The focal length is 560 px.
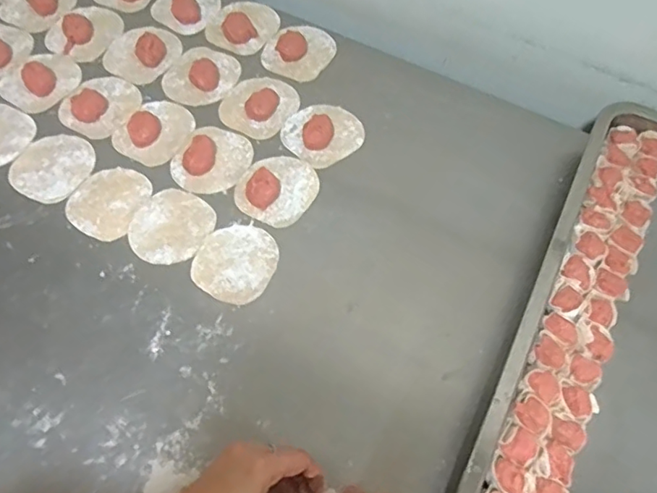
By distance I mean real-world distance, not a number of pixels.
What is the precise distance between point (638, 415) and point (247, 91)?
52.6cm

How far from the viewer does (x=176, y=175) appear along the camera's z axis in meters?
0.597

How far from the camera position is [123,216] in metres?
0.573

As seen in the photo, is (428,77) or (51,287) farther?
(428,77)

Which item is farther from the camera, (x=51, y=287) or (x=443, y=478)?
(x=51, y=287)

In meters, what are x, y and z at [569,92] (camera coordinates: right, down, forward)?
(0.277, -0.178, 0.643)

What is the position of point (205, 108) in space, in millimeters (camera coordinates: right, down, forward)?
(-139, -156, 633)

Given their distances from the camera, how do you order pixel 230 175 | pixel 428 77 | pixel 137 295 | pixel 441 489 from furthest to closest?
pixel 428 77
pixel 230 175
pixel 137 295
pixel 441 489

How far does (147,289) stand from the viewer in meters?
0.545

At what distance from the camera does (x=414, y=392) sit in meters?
0.513

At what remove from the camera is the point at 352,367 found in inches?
20.51

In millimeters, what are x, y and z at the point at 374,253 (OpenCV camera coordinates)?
(46, 7, 564)

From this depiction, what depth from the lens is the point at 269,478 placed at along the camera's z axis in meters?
0.411

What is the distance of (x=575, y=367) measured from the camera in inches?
19.47

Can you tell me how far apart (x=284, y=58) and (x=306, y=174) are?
0.164 meters

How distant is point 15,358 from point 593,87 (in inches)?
26.05

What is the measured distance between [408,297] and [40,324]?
353mm

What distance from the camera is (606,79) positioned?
0.619m

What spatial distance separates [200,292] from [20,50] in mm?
384

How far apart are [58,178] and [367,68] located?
36.8 centimetres

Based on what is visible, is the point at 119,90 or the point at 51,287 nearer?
the point at 51,287

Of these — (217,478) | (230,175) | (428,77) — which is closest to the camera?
(217,478)

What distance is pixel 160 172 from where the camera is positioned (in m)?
0.601
